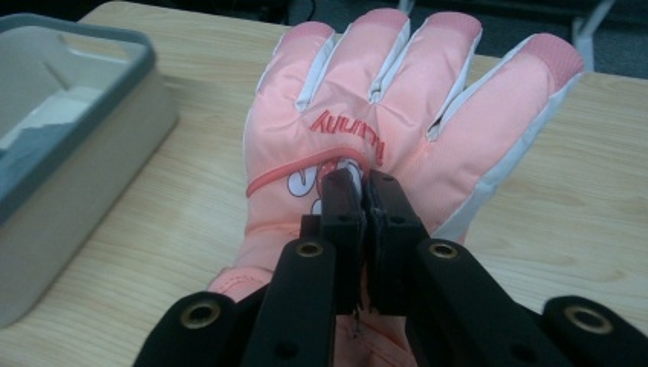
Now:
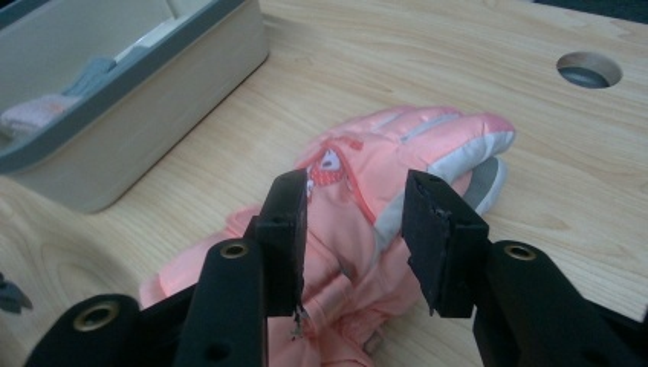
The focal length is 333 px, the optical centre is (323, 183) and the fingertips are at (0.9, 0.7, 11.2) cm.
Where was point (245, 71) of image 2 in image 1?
[157, 138]
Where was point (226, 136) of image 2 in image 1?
[150, 209]
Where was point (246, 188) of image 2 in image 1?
[183, 258]
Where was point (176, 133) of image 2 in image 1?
[95, 216]
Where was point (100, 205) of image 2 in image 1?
[16, 315]
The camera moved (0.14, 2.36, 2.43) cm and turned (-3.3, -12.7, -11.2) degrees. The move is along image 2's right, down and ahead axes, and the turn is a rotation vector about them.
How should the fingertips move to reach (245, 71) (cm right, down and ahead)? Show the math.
Same point in image 1: (157, 138)
Lens distortion: small
Corrected for the turn = (157, 138) rotated by (3.3, 12.7, 11.2) degrees = (252, 100)
Shift in y = 100 − 71 = 29 px
Pixels from centre = 100 − 183 = -83 px
Depth = (focal length × move down − pixels from centre × move ahead) ÷ shift = (333 × 2.36 − (-83) × 2.43) ÷ 29 = (785.88 − (-201.69)) ÷ 29 = 987.57 ÷ 29 = 34.1 cm
Right of the camera = (x − centre x) × depth ÷ focal length = (245 − 323) × 34.1 ÷ 333 = -8.0 cm
Down from the camera = (y − centre y) × depth ÷ focal length = (71 − 183) × 34.1 ÷ 333 = -11.5 cm
From the fingertips = (right, down, depth) − fingertips = (-8.0, -11.5, 34.1) − (0.9, 0.7, 11.2) = (-8.9, -12.2, 22.9) cm
If I closed now, would that point be between the fingertips? no
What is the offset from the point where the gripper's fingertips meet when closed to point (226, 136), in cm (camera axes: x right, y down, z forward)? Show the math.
Same point in image 1: (150, 209)
Lens distortion: small
Corrected for the turn = (150, 209) rotated by (3.3, 12.7, 11.2) degrees = (235, 164)
Shift in y = 164 − 136 = 28 px
Pixels from centre = 164 − 183 = -19 px
Depth = (focal length × move down − pixels from centre × move ahead) ÷ shift = (333 × 2.36 − (-19) × 2.43) ÷ 28 = (785.88 − (-46.17)) ÷ 28 = 832.05 ÷ 28 = 29.7 cm
Right of the camera = (x − centre x) × depth ÷ focal length = (226 − 323) × 29.7 ÷ 333 = -8.7 cm
Down from the camera = (y − centre y) × depth ÷ focal length = (136 − 183) × 29.7 ÷ 333 = -4.2 cm
From the fingertips = (right, down, depth) − fingertips = (-8.7, -4.2, 29.7) − (0.9, 0.7, 11.2) = (-9.6, -4.9, 18.5) cm
If I closed now, would that point be between the fingertips? no
